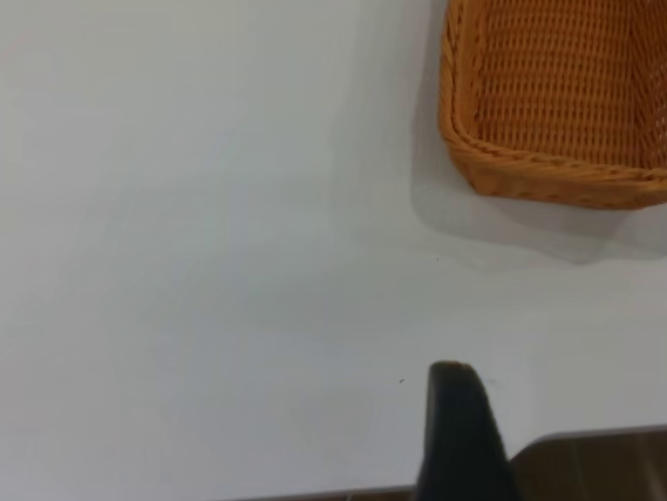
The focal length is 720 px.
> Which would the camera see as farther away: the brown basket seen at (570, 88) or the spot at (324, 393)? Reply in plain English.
Probably the brown basket seen at (570, 88).
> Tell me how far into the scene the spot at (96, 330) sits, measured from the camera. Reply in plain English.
499 mm.
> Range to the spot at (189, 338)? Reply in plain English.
That's 495 mm.
